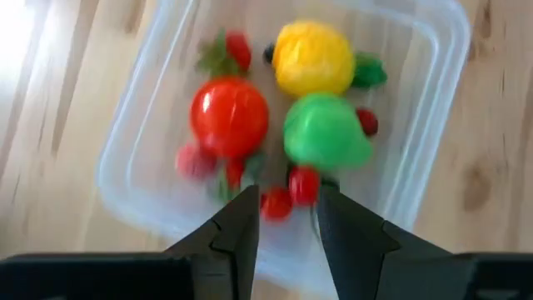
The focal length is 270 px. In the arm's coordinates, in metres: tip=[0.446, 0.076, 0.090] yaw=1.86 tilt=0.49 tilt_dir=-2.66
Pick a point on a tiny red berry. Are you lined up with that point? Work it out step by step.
Tiny red berry: pixel (276, 202)
Spot straight below the gripper: (295, 195)
Gap right in the picture: about -0.013 m
Gap up in the picture: about -0.005 m
Picture right, in the arm's axes = (cos(yaw), sin(yaw)) = (cos(1.86), sin(1.86)) = (-0.285, 0.958)
Picture up, in the arm's axes = (-sin(yaw), cos(yaw)) = (-0.958, -0.285)
Move = gap right * picture right + gap up * picture up = -0.013 * (-0.285, 0.958) + (-0.005) * (-0.958, -0.285) = (0.008, -0.011) m
Target = tip + move = (0.446, 0.076) + (0.008, -0.011) = (0.454, 0.065) m
Length of the move = sqrt(0.008^2 + (-0.011)^2) = 0.014 m
Lined up (within 0.02 m)? 0.014 < 0.02, so yes
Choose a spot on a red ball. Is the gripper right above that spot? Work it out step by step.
Red ball: pixel (228, 108)
Spot straight below the gripper: (295, 195)
Gap right in the picture: about -0.041 m
Gap up in the picture: about 0.055 m
Picture right, in the arm's axes = (cos(yaw), sin(yaw)) = (cos(1.86), sin(1.86)) = (-0.285, 0.958)
Picture up, in the arm's axes = (-sin(yaw), cos(yaw)) = (-0.958, -0.285)
Move = gap right * picture right + gap up * picture up = -0.041 * (-0.285, 0.958) + 0.055 * (-0.958, -0.285) = (-0.041, -0.055) m
Target = tip + move = (0.446, 0.076) + (-0.041, -0.055) = (0.405, 0.021) m
Length of the move = sqrt((-0.041)^2 + (-0.055)^2) = 0.069 m
Lined up (within 0.02 m)? 0.069 >= 0.02, so no
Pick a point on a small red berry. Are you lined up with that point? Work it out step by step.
Small red berry: pixel (367, 117)
Spot straight below the gripper: (295, 195)
Gap right in the picture: about 0.052 m
Gap up in the picture: about 0.055 m
Picture right, in the arm's axes = (cos(yaw), sin(yaw)) = (cos(1.86), sin(1.86)) = (-0.285, 0.958)
Picture up, in the arm's axes = (-sin(yaw), cos(yaw)) = (-0.958, -0.285)
Move = gap right * picture right + gap up * picture up = 0.052 * (-0.285, 0.958) + 0.055 * (-0.958, -0.285) = (-0.068, 0.034) m
Target = tip + move = (0.446, 0.076) + (-0.068, 0.034) = (0.378, 0.110) m
Length of the move = sqrt((-0.068)^2 + 0.034^2) = 0.076 m
Lined up (within 0.02 m)? 0.076 >= 0.02, so no
